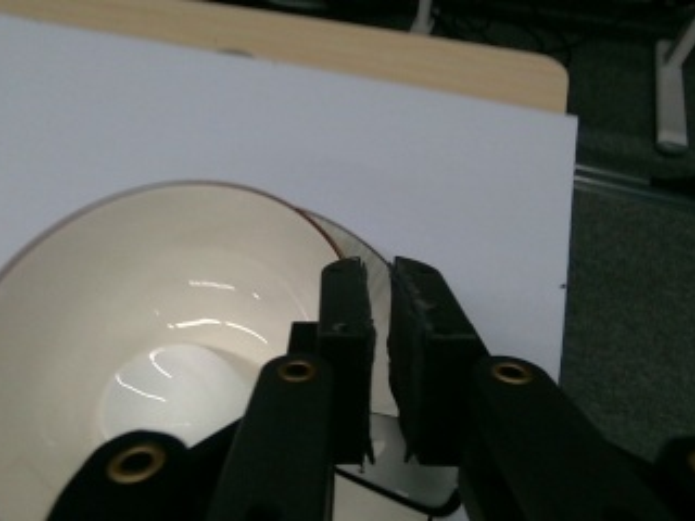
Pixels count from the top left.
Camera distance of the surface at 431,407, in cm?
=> Approximately 8.1 centimeters
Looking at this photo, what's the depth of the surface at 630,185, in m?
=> Approximately 1.231 meters
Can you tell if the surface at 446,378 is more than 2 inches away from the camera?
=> Yes
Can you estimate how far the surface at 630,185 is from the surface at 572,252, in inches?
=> Approximately 11.7 inches
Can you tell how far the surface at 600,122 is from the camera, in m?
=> Approximately 1.367 meters
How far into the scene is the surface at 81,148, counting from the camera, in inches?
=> Approximately 10.9 inches
